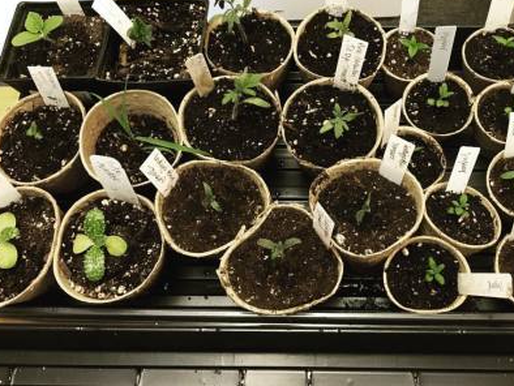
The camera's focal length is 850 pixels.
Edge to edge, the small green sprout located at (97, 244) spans 36 millimeters.
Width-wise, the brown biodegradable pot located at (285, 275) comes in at 82 millimeters.
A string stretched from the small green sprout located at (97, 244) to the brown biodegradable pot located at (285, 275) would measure 131 millimeters.
